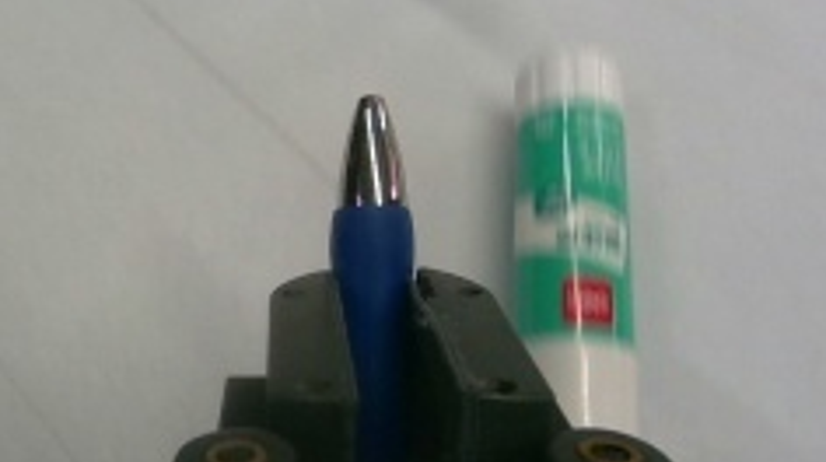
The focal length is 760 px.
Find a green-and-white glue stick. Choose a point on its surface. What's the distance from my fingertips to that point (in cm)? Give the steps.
Where the fingertips would meet: pixel (366, 351), depth: about 11.2 cm
Green-and-white glue stick: pixel (572, 225), depth: about 16.1 cm
Forward = object depth - fingertip depth = 16.1 - 11.2 = 4.9 cm
Right of the fingertips: about 4.8 cm
Down from the fingertips: about -2.3 cm
Distance = sqrt(forward^2 + right^2 + down^2) = sqrt(4.9^2 + 4.8^2 + (-2.3)^2) = 7.2 cm
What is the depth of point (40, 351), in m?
0.184
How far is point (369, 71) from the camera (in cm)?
20.6
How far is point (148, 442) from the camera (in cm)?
17.5
